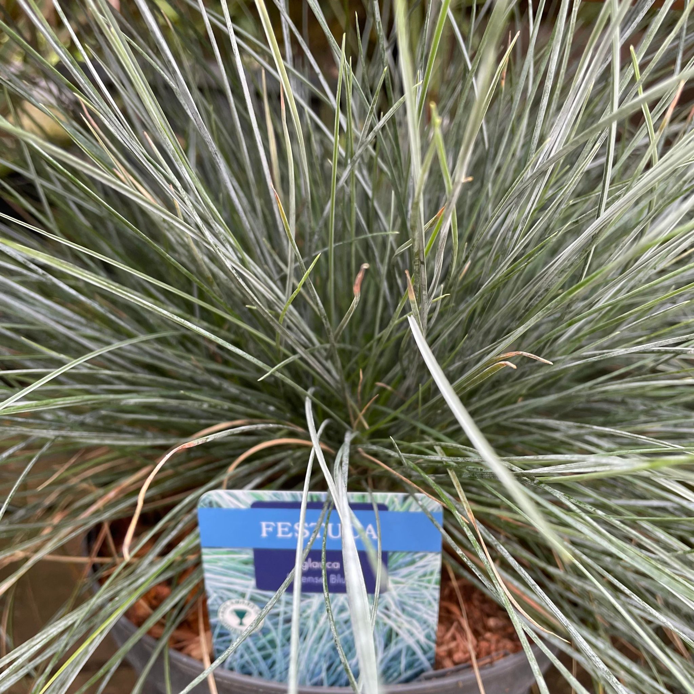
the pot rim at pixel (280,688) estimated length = 15.3 centimetres.
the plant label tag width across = 8.1 centimetres.
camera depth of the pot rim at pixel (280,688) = 27.8 centimetres.
